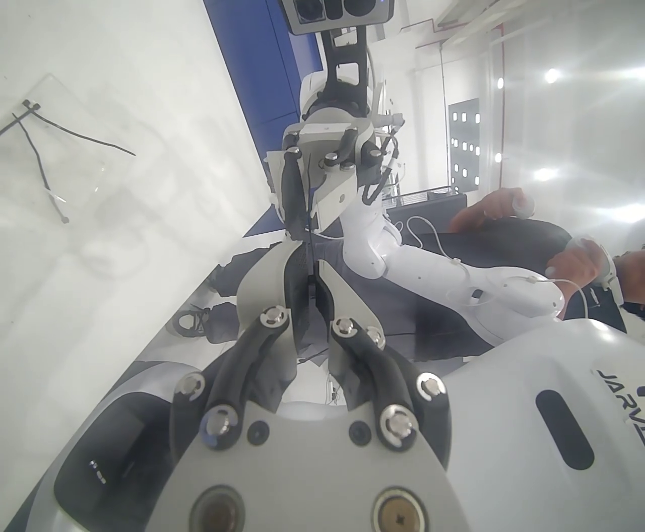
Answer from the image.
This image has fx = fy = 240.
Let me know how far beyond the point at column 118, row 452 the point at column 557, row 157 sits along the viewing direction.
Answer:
That's about 3089mm.
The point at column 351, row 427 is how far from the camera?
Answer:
It's 60mm away.
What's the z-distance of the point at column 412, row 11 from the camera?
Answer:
Depth: 4340mm.
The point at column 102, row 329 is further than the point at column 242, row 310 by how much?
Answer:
It's 126mm farther away.
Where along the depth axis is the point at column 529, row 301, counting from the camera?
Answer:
Estimated at 355mm.
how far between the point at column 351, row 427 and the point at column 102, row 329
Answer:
Somewhere around 276mm.
